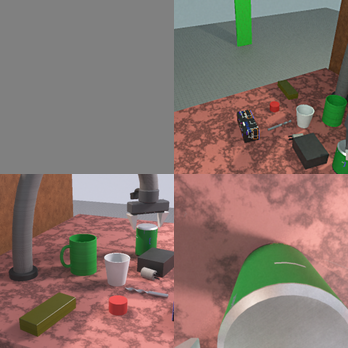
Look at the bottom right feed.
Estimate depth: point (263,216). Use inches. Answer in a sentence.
The distance from the camera to point (263,216) is 7.2 in.

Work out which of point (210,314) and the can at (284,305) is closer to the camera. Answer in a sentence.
Of point (210,314) and the can at (284,305), the lower depth value goes to the can at (284,305).

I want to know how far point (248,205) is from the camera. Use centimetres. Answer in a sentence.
The estimated depth of point (248,205) from the camera is 18.1 cm.

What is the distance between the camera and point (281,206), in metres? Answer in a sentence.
The z-distance from the camera to point (281,206) is 0.181 m.

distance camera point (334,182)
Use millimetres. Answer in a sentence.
The camera sees point (334,182) at a depth of 174 mm.

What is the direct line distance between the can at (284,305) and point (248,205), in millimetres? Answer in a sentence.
The direct distance between the can at (284,305) and point (248,205) works out to 121 mm.

